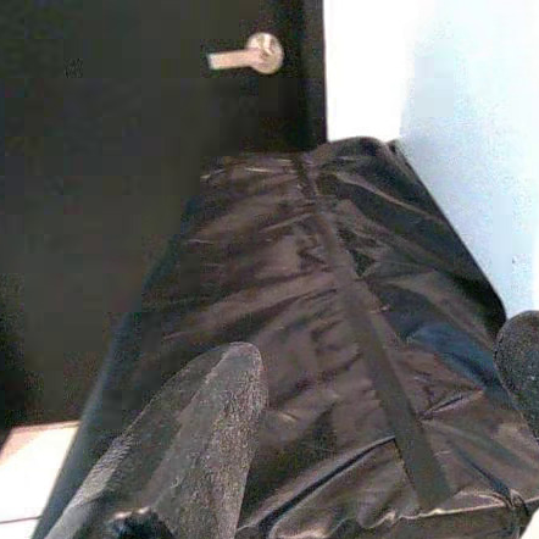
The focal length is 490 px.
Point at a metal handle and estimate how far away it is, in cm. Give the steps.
Pixel: (251, 53)
Edges: (212, 53), (283, 53)
Span in the image = 283 - 212 = 71 px
Actual span ≈ 12.0 cm
Depth = focal length × actual span / span in the image = 490 × 12.0 / 71 = 82.8 cm
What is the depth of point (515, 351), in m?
0.098
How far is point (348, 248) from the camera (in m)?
0.425
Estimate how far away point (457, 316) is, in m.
0.325
